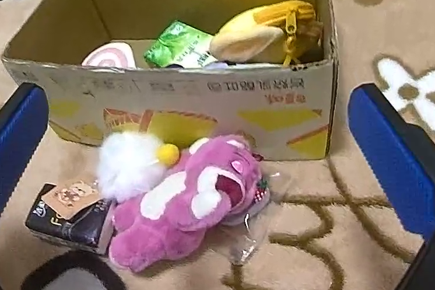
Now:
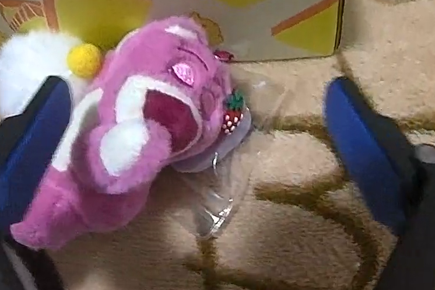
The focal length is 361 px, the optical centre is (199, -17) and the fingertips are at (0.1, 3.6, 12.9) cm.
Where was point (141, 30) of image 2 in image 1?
[211, 140]
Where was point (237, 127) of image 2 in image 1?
[262, 198]
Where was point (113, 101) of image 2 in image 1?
[195, 180]
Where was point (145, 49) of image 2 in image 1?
[216, 152]
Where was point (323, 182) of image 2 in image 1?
[312, 234]
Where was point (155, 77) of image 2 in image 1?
[222, 168]
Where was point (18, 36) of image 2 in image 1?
[116, 133]
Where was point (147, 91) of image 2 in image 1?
[218, 175]
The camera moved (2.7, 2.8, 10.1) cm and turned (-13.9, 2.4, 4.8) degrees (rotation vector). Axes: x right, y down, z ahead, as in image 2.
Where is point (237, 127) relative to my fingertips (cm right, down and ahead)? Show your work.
Same point in image 1: (262, 198)
Lens distortion: too large to triangulate
Depth by eye: about 14.3 cm
Right of the camera: about 1.6 cm
Down from the camera: about 6.1 cm
From the fingertips = (right, down, depth) - fingertips = (1.6, 6.1, 14.3) - (0.1, 3.6, 12.9) = (1.5, 2.5, 1.4) cm
Between the fingers? no
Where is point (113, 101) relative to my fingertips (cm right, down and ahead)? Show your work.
Same point in image 1: (195, 180)
Lens distortion: too large to triangulate
Depth by eye: about 11.9 cm
Right of the camera: about -3.0 cm
Down from the camera: about 4.1 cm
From the fingertips = (right, down, depth) - fingertips = (-3.0, 4.1, 11.9) - (0.1, 3.6, 12.9) = (-3.1, 0.5, -1.0) cm
Between the fingers? maybe
